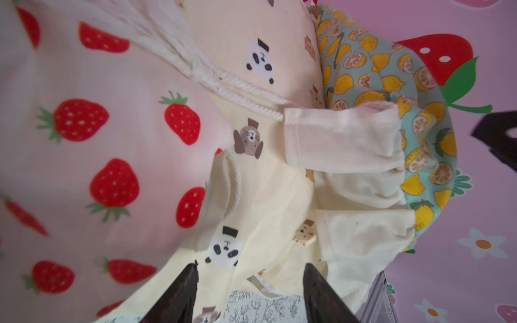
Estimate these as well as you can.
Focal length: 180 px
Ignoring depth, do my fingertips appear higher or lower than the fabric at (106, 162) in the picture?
Lower.

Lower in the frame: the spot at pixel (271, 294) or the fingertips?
The spot at pixel (271, 294).

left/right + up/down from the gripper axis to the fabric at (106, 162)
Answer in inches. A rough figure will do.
Left by 2 inches, up by 2 inches.

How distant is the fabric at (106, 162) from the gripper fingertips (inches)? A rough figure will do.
3 inches.

